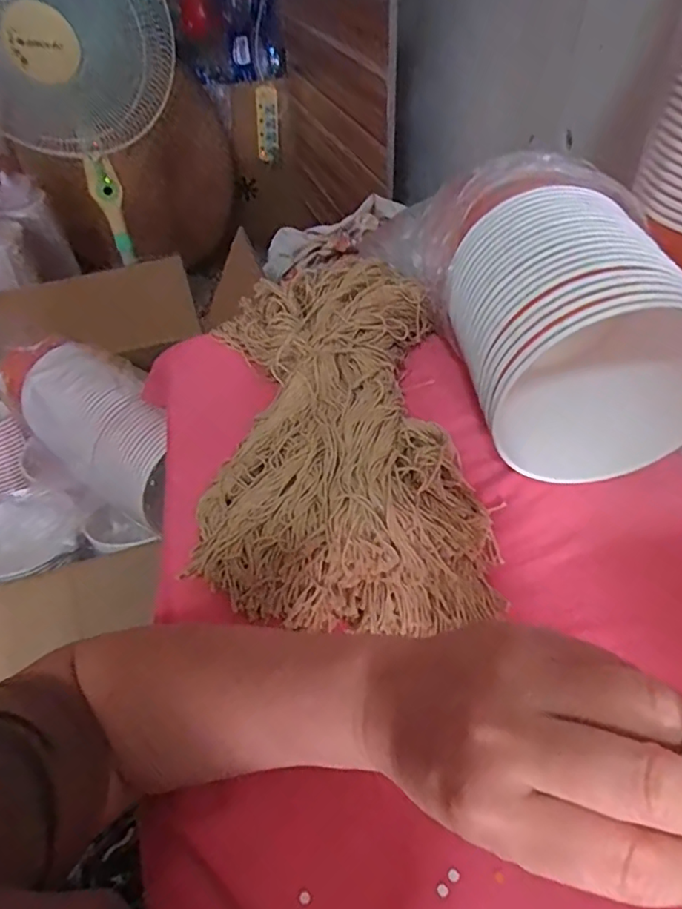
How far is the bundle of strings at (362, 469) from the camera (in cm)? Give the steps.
Opposite edges: (352, 254), (355, 631)
Actual size ≈ 31.5 cm
Apparent size = √((355 − 352)² + (631 − 254)²) = 377 px
Focal length ≈ 560 px
Distance = focal length × actual size / apparent size = 560 × 31.5 / 377 = 46.8 cm
